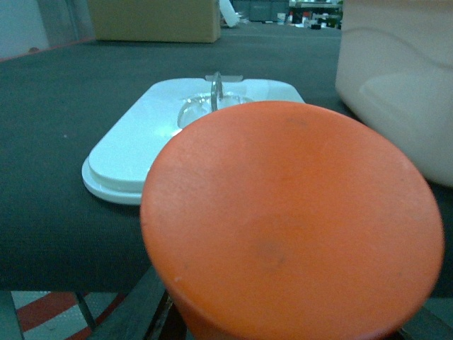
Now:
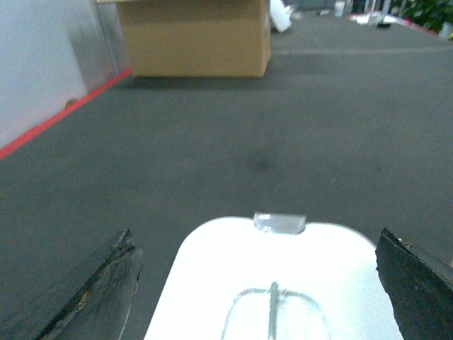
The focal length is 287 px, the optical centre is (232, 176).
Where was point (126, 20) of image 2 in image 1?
out of view
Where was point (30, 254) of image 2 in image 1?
[17, 98]
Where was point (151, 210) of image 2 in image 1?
[122, 84]
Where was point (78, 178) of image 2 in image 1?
[52, 75]
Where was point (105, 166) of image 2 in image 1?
[76, 72]
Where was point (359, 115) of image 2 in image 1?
[289, 57]
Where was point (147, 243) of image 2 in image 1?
[120, 93]
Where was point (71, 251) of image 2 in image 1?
[55, 97]
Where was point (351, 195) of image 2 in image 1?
[278, 79]
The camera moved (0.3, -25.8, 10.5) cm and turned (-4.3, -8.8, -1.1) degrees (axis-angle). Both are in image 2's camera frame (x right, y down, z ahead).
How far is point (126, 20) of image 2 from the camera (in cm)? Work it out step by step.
Same point in image 1: out of view, so can't triangulate
Estimated depth: about 88.6 cm
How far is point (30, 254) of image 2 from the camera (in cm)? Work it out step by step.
Same point in image 1: (17, 98)
Lens distortion: small
Without the rotation = (17, 98) rotated by (4.3, 8.8, 1.1) degrees = (77, 79)
Parallax in y = 79 - 254 = -175 px
Pixels from centre = 79 - 176 = -97 px
Depth = (focal length * move down - pixels from centre * move ahead) / parallax = (287 * (-25.8) - (-97) * 10.5) / (-175) = (-7404.6 - (-1018.5)) / (-175) = -6386.1 / (-175) = 36.5 cm
